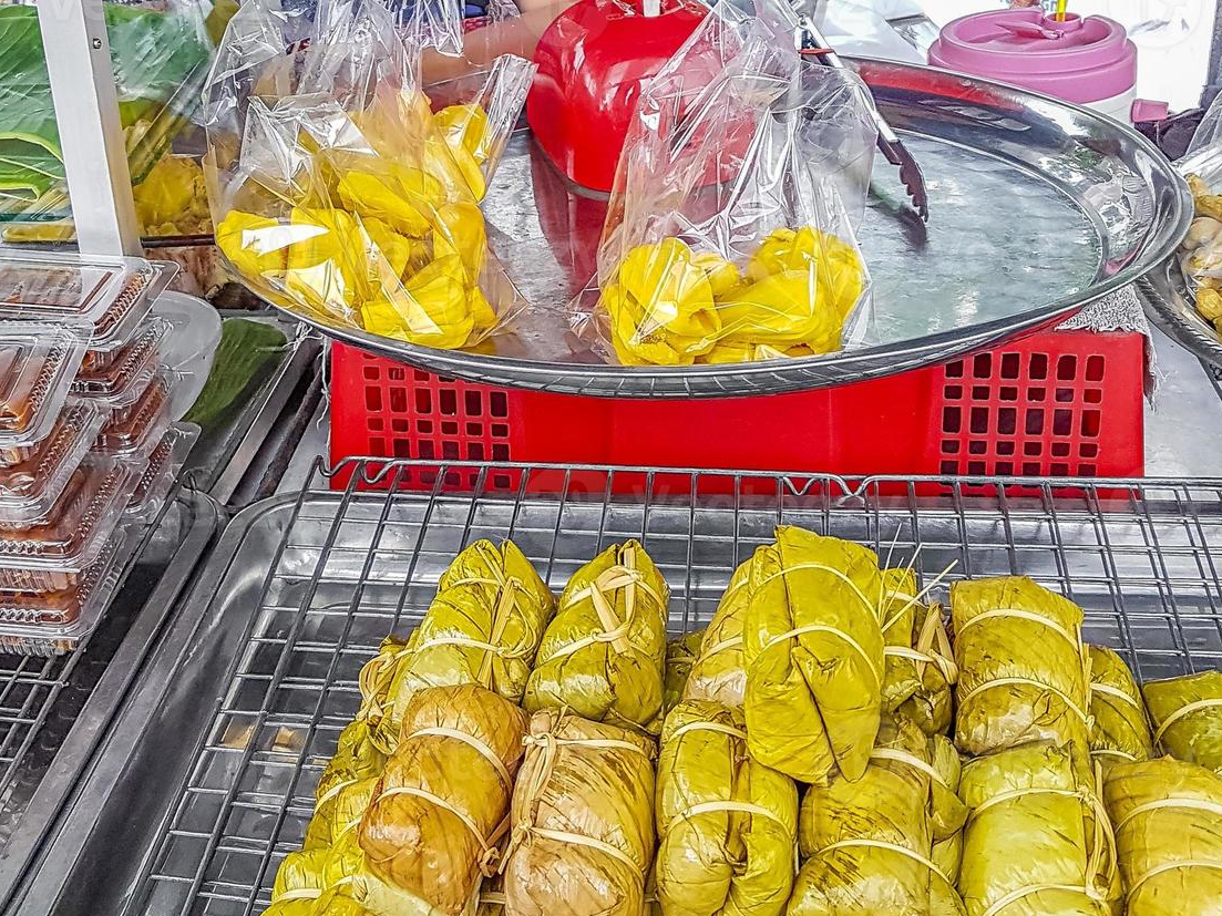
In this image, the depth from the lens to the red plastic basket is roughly 37.2 in.
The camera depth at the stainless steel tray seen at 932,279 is 35.0 in.
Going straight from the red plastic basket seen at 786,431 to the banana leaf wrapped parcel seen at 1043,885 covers 14.6 in.
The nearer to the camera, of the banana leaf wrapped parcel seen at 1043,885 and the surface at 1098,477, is the banana leaf wrapped parcel seen at 1043,885.
